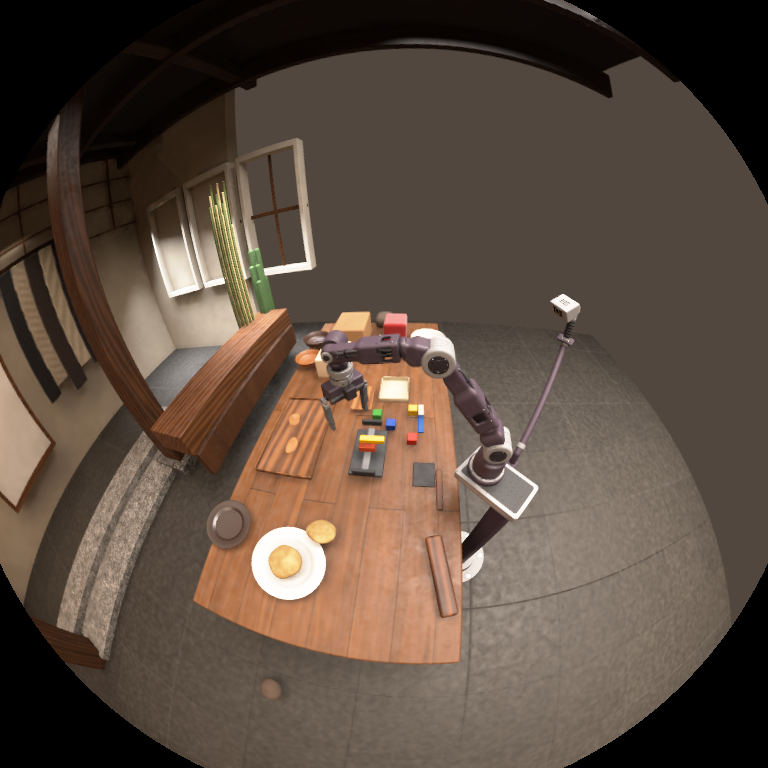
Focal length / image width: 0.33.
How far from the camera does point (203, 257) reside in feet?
8.820

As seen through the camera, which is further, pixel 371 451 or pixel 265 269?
pixel 265 269

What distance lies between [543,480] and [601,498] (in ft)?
1.961

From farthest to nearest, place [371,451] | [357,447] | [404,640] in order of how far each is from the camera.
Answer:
[357,447]
[371,451]
[404,640]

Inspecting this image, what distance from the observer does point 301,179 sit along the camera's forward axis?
2049 mm

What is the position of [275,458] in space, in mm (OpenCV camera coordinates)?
(-491, 337, 1053)

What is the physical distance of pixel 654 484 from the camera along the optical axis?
1.308 metres

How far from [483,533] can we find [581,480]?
4.814 feet

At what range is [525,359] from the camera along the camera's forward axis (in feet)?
9.606

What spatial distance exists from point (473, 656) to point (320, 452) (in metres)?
1.483

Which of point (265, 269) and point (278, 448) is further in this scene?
point (265, 269)

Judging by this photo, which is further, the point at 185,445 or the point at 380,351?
the point at 185,445

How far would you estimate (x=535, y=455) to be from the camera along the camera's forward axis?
6.042 ft

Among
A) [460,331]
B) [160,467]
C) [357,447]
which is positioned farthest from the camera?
[460,331]

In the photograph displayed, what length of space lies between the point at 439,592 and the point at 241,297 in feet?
9.201

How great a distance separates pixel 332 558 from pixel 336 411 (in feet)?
2.390

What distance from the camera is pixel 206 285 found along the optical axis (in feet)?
9.439

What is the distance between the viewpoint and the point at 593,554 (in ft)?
3.554

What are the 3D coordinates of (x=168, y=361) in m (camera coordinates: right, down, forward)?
(-3.892, -0.406, 3.453)

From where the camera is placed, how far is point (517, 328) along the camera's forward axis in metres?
3.595

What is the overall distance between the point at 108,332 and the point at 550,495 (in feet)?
11.325

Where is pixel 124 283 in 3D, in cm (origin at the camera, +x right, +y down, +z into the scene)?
(-419.9, -162.6, 235.6)

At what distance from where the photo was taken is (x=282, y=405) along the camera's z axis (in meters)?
1.335
